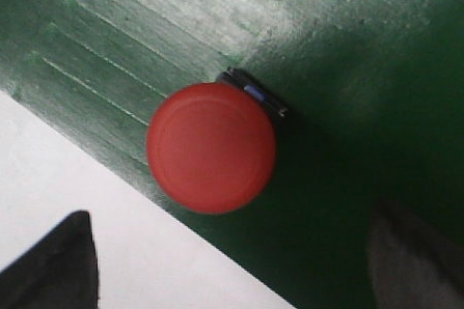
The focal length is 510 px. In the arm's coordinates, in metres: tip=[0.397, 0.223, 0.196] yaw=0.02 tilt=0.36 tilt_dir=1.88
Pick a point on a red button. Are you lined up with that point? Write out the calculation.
Red button: pixel (211, 134)
Spot straight below the gripper: (250, 214)
Offset right in the image ≈ -0.011 m
Offset up in the image ≈ 0.023 m
Image right, in the arm's axes = (cos(yaw), sin(yaw)) = (cos(0.02), sin(0.02)) = (1.000, 0.020)
Image up, in the arm's axes = (-sin(yaw), cos(yaw)) = (-0.020, 1.000)
Move = offset right · image right + offset up · image up = -0.011 · (1.000, 0.020) + 0.023 · (-0.020, 1.000) = (-0.011, 0.023) m
New position = tip + move = (0.397, 0.223) + (-0.011, 0.023) = (0.386, 0.246) m
Length of the move = √((-0.011)² + 0.023²) = 0.025 m
Lined up (within 0.02 m)? 0.025 ≥ 0.02, so no
